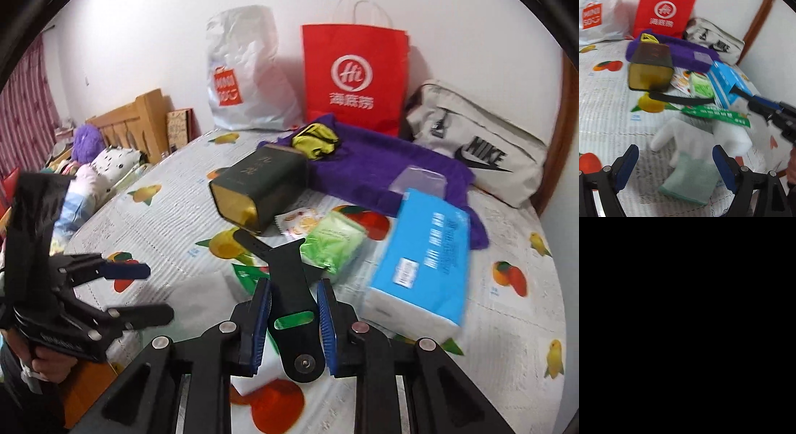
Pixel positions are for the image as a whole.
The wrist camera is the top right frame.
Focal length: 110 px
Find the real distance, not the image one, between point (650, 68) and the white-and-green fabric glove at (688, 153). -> 0.146 meters
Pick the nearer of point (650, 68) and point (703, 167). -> Point (703, 167)
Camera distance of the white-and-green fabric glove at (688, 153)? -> 0.135 meters
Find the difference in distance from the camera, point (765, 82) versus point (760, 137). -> 0.323 meters
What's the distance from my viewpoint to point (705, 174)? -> 0.125 meters
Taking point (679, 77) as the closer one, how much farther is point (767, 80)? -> 0.302 meters
